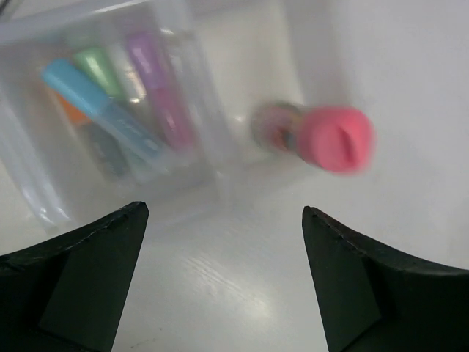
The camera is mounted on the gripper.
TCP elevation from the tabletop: 14.8 cm.
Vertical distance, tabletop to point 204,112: 8.0 cm.
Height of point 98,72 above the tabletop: 1.5 cm.
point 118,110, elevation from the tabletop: 2.3 cm.
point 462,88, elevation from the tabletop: 0.0 cm.
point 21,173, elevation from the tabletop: 7.9 cm.
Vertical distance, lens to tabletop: 28.6 cm.
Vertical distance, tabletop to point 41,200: 7.9 cm.
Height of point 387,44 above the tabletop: 0.0 cm.
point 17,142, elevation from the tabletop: 7.8 cm.
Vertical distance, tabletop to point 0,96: 7.3 cm.
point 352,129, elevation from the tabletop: 13.3 cm.
